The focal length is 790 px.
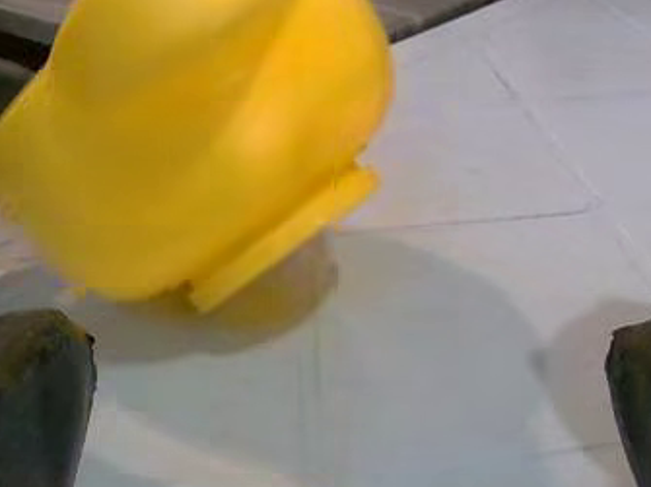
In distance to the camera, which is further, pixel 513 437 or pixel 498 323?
pixel 498 323

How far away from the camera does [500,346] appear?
8.61 inches

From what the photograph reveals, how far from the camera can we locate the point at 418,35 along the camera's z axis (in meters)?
0.484

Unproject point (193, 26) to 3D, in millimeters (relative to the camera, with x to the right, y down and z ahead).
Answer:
(-25, -41, 154)

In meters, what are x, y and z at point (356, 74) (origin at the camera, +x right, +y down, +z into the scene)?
(0.007, -0.038, 0.183)

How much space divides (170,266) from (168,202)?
0.64 inches

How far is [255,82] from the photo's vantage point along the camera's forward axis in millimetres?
168

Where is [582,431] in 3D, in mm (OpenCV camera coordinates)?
(62, 46, 189)

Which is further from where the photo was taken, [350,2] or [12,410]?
[350,2]

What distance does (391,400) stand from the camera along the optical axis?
7.80 inches

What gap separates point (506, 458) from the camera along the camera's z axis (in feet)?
0.593

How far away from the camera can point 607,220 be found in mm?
284

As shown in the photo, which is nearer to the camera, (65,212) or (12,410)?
(12,410)

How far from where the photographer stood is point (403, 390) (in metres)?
0.202

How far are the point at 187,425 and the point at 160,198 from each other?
0.056m

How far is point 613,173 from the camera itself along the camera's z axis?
1.043ft

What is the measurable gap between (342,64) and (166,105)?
42 millimetres

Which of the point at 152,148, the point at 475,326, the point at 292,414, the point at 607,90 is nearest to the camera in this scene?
the point at 152,148

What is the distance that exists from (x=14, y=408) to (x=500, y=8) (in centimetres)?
51.9

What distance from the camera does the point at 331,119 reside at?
0.590 feet

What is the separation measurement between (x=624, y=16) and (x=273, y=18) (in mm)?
434

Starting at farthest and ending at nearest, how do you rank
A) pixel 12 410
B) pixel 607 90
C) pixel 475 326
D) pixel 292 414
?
pixel 607 90
pixel 475 326
pixel 292 414
pixel 12 410

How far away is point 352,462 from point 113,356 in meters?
0.073
